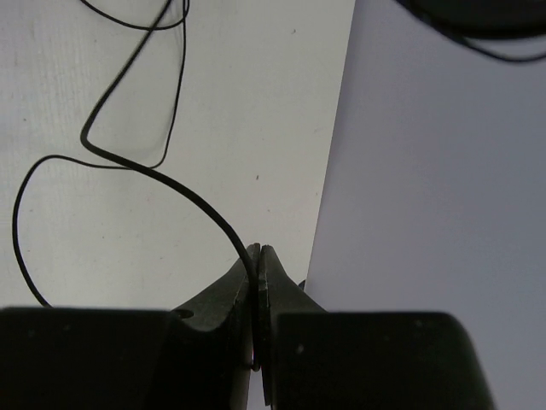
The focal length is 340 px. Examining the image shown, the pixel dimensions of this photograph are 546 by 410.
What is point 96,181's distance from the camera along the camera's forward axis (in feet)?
0.981

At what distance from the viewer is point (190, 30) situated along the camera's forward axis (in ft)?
1.072

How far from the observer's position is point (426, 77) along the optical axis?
0.530 m

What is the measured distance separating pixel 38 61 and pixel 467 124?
1.780 ft

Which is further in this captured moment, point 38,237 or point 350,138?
point 350,138

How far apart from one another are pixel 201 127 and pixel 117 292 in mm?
202

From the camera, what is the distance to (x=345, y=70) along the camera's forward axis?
1.986 ft

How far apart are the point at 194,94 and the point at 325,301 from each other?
558 mm

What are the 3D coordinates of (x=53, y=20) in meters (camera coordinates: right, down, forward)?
(-0.157, -0.136, 0.236)

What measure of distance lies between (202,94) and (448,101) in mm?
386

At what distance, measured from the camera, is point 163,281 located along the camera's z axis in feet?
1.332

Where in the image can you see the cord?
[170, 184]

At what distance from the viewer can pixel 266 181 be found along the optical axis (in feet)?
1.691

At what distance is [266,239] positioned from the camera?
570 millimetres

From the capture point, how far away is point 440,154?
1.784 ft

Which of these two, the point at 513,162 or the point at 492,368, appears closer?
the point at 513,162

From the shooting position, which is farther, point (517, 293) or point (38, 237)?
point (517, 293)

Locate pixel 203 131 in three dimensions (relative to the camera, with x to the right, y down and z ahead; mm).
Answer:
(-80, -89, 382)
